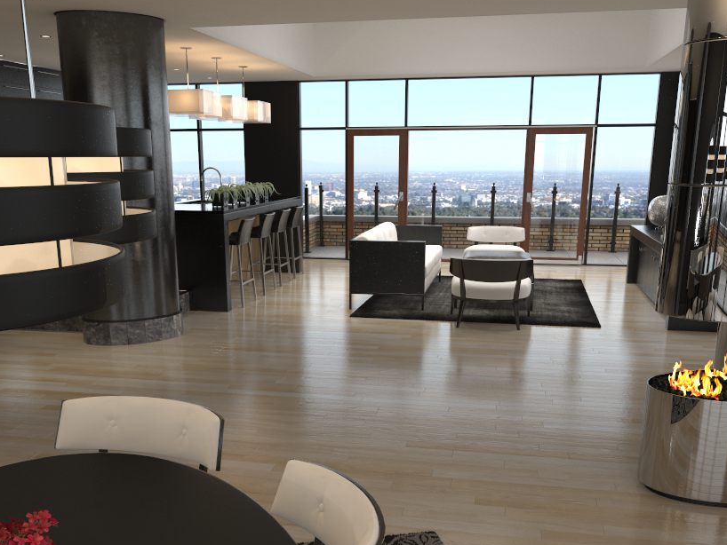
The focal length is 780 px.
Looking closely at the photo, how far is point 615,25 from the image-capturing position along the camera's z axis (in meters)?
11.1

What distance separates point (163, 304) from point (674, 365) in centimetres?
463

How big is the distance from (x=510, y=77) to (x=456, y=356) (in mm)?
6655

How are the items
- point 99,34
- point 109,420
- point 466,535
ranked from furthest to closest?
point 99,34, point 466,535, point 109,420

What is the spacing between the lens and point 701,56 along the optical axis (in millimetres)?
3511

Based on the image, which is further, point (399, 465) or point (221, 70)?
point (221, 70)

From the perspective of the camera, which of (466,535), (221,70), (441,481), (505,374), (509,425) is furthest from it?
(221,70)

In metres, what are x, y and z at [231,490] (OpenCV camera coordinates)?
(-0.34, 0.57, 1.99)

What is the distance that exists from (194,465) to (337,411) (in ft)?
3.97

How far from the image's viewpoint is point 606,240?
1207 centimetres

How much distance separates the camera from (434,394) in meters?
5.45

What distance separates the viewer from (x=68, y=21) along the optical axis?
21.3ft

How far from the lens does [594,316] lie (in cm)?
814

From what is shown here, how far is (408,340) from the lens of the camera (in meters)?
7.11

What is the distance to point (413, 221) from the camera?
1439cm

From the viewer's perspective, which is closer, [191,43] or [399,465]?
[399,465]

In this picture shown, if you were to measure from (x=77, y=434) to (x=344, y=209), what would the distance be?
10.2m

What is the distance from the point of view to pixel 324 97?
1255 centimetres

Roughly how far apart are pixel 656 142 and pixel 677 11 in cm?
284

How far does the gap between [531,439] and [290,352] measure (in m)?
2.64

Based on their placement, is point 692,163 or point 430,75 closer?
point 692,163

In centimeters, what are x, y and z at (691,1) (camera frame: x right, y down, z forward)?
(140, -115, 358)

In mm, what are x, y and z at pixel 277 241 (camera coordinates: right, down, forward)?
(-1092, -383, 10075)
